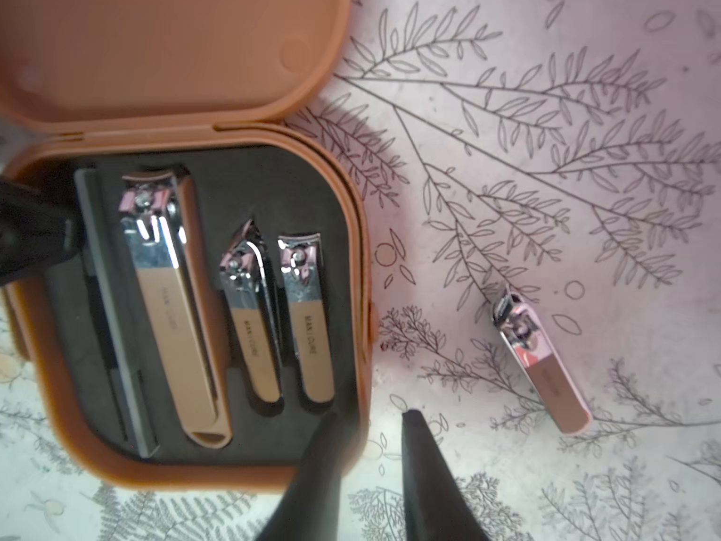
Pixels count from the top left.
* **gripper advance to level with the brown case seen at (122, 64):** 4cm
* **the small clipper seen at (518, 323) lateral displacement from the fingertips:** right by 4cm
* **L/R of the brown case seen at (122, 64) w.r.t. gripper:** left
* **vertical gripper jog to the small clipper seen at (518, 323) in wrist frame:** up by 3cm
